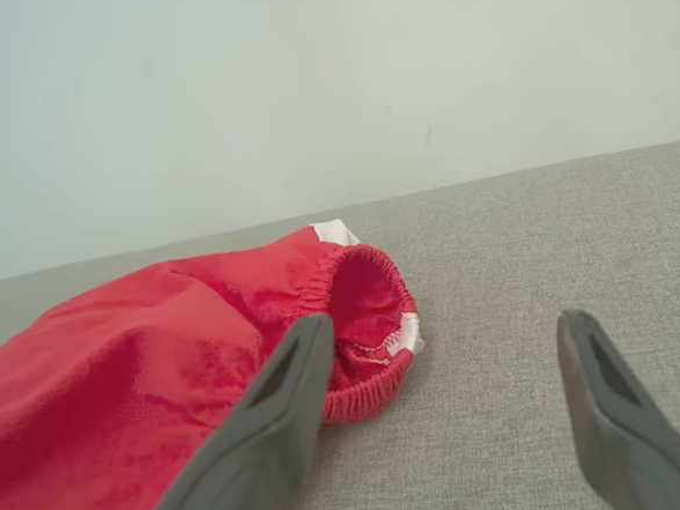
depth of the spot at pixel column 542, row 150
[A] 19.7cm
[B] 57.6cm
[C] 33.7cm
[B] 57.6cm
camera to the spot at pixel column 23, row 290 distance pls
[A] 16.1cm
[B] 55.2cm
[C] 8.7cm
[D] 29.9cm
[B] 55.2cm
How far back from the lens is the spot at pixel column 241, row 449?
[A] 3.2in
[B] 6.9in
[A] 3.2in
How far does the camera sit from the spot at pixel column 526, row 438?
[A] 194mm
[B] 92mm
[A] 194mm
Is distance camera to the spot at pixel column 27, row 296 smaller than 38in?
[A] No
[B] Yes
[B] Yes
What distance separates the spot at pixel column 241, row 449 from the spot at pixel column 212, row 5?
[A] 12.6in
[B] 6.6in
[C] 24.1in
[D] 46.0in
[C] 24.1in
